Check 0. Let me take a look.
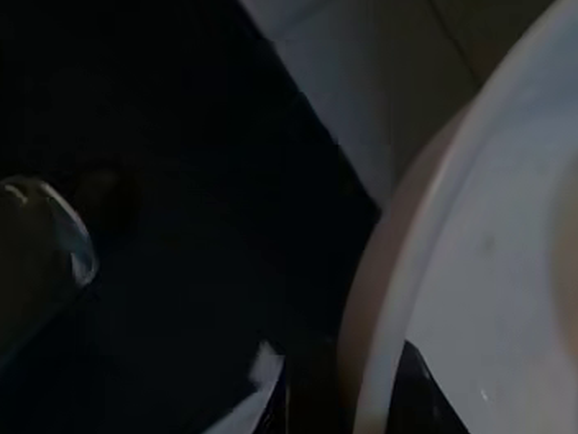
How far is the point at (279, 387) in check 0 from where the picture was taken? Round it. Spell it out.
Three inches
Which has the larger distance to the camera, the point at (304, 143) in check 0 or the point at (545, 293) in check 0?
The point at (304, 143) in check 0
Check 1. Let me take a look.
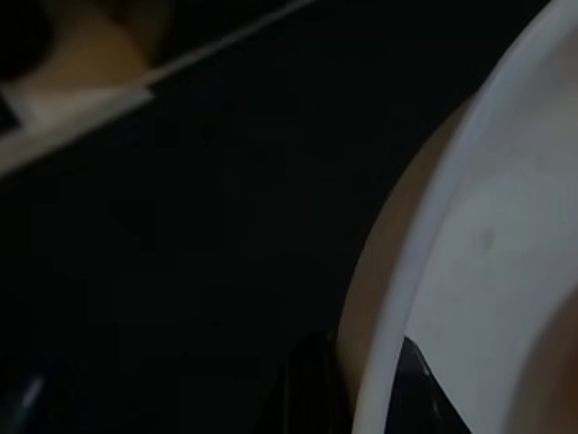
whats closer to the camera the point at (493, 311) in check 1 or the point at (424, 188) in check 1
The point at (424, 188) in check 1
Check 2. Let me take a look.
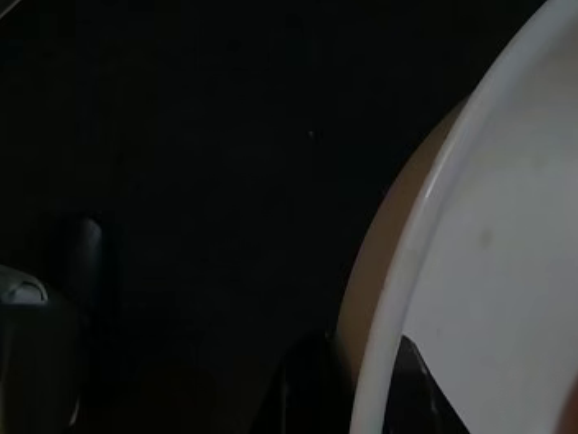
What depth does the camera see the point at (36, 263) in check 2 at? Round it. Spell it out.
Twenty-four inches
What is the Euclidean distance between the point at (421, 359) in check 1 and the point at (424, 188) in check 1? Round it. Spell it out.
One inch
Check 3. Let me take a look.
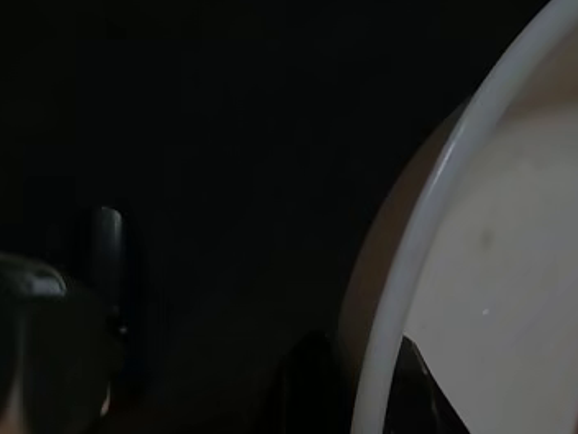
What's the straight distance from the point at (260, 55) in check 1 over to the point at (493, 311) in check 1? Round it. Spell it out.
Twenty-four inches
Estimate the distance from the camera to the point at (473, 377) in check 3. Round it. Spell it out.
Five inches
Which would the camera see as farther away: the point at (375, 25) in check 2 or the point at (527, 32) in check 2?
The point at (375, 25) in check 2
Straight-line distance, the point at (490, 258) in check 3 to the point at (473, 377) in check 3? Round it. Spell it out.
One inch
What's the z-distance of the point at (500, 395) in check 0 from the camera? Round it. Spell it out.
Five inches
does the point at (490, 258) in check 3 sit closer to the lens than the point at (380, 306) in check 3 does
Nope
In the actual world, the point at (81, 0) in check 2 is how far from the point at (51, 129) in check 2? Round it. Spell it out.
Five inches
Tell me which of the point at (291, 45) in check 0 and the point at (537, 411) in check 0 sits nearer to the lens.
The point at (537, 411) in check 0
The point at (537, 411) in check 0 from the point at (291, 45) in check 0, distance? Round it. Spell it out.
Twenty-three inches
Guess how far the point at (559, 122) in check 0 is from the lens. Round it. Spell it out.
Five inches
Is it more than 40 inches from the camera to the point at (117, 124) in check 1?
Nope
